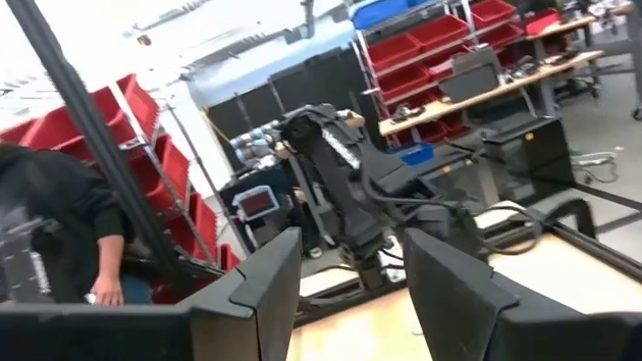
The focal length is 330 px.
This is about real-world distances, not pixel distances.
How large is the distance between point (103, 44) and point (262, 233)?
2776 mm

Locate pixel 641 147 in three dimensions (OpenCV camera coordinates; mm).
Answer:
(2413, -250, 2436)

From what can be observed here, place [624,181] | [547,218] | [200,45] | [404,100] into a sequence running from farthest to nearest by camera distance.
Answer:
[200,45] → [404,100] → [624,181] → [547,218]

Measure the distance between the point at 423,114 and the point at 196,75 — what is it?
2984 millimetres

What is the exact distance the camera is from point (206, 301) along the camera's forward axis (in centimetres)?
5.8

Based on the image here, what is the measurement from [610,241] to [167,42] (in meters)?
4.555

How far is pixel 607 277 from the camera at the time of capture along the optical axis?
0.496 meters

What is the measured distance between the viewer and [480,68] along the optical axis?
9.183ft

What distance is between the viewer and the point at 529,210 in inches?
27.79

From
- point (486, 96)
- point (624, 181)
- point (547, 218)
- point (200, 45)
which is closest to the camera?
point (547, 218)

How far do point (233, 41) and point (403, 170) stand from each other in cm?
419.3

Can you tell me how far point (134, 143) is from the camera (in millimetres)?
1458

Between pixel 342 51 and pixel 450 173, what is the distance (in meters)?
2.386

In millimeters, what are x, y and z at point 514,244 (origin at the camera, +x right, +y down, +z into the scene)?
(389, 128, 655)

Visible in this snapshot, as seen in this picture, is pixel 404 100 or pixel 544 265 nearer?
pixel 544 265

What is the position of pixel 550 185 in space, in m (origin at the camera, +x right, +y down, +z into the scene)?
(1.664, 0.033, 2.348)

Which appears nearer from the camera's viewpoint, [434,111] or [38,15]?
[38,15]

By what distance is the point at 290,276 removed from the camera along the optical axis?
0.083m

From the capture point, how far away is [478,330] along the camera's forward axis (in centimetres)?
6.4

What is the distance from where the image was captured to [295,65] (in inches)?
164.44

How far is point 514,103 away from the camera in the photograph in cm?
298.2

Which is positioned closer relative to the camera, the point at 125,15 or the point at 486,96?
the point at 486,96

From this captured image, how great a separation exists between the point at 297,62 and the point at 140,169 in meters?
3.133
